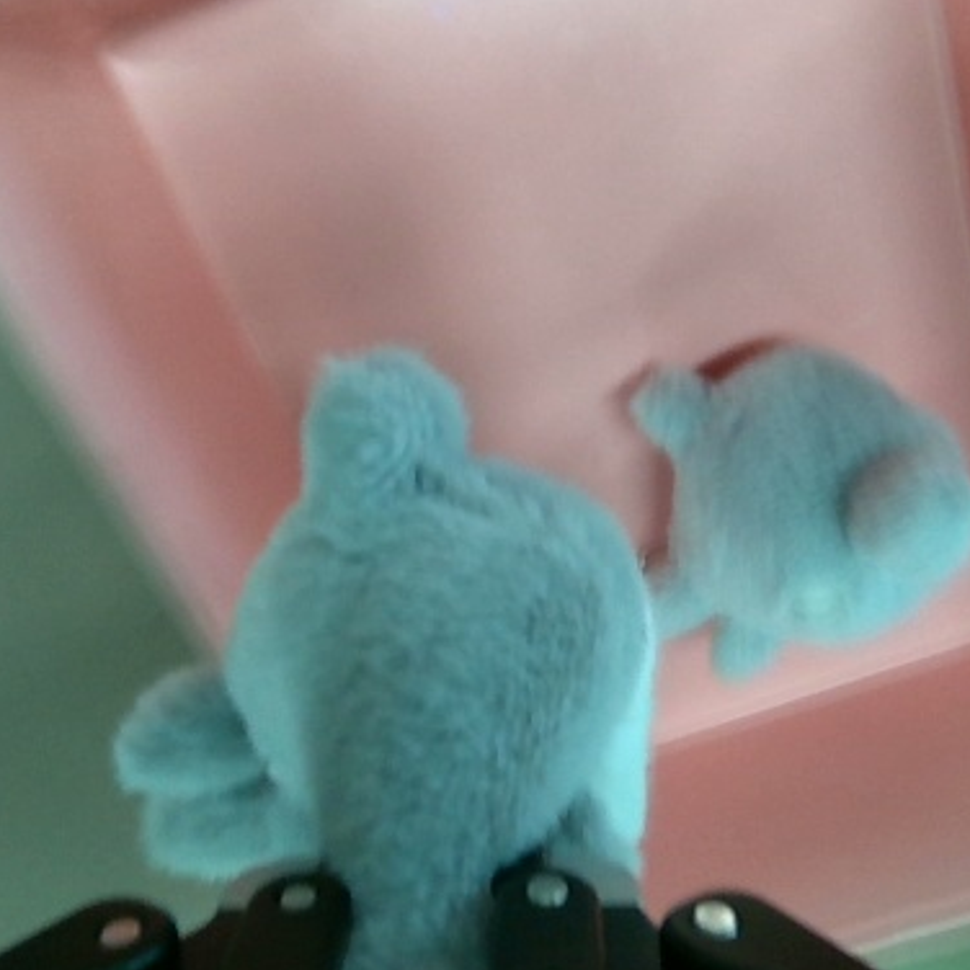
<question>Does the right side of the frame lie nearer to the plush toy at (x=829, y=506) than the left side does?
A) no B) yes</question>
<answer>B)</answer>
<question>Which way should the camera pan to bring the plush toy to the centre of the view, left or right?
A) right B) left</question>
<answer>A)</answer>
